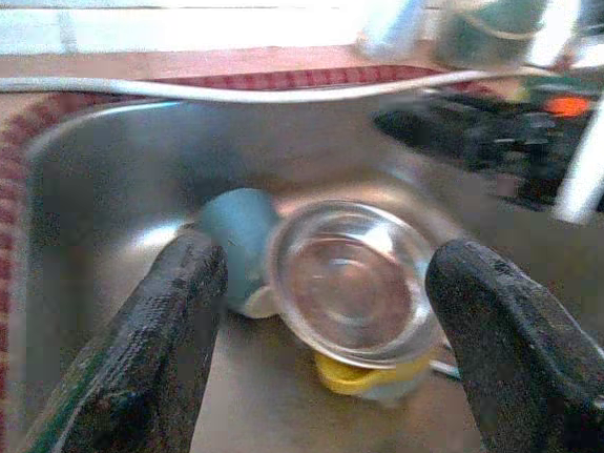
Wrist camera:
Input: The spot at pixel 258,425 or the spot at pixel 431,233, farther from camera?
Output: spot at pixel 431,233
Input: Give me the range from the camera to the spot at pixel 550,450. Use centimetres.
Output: 6.1
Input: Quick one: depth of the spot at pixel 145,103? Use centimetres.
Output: 32.2
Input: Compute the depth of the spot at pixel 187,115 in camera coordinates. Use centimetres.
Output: 33.8
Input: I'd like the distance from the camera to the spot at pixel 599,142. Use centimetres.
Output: 18.5
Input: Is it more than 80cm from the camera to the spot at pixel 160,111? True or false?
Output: false
